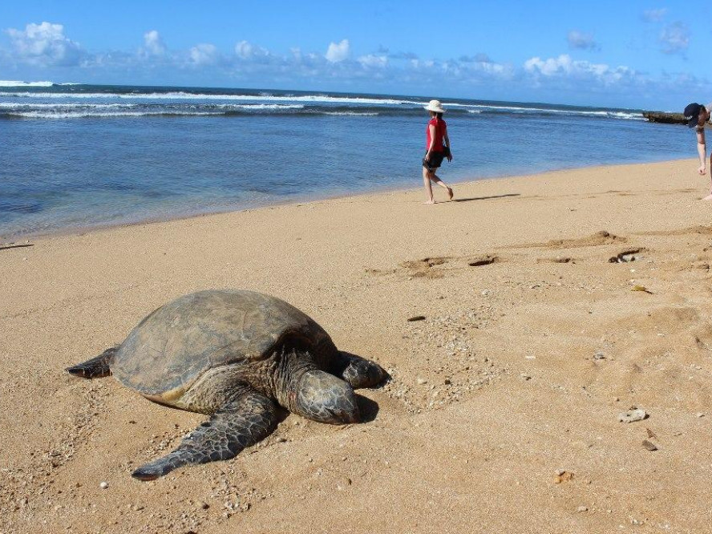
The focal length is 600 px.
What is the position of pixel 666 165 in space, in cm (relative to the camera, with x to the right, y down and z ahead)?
(850, -278, 1639)

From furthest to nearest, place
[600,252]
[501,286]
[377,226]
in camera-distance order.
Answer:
[377,226] → [600,252] → [501,286]

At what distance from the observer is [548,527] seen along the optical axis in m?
2.58

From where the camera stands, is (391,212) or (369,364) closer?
(369,364)

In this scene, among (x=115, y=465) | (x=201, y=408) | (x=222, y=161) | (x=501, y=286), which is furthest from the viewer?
(x=222, y=161)

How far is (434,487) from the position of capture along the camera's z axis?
289cm

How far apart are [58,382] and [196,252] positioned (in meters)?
3.47

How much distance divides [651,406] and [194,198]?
969 centimetres

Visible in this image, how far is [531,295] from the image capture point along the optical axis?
5369mm

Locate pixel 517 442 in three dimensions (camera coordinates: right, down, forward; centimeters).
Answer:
(87, 94, 322)

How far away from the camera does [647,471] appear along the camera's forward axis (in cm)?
290

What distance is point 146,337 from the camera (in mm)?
4125

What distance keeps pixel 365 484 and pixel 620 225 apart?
6.35 m

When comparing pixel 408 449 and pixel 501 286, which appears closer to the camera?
pixel 408 449

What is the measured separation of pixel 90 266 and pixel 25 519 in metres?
4.50

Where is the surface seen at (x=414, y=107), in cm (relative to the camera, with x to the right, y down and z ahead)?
(596, -1641, 6116)

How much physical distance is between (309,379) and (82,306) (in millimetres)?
2895

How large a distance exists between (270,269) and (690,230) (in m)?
5.21

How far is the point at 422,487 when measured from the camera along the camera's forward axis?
9.48 ft

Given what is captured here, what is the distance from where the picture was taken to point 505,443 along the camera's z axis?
322cm

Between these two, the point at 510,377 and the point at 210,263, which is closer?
the point at 510,377

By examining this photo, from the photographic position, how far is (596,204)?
9856 millimetres

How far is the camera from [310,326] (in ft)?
13.8
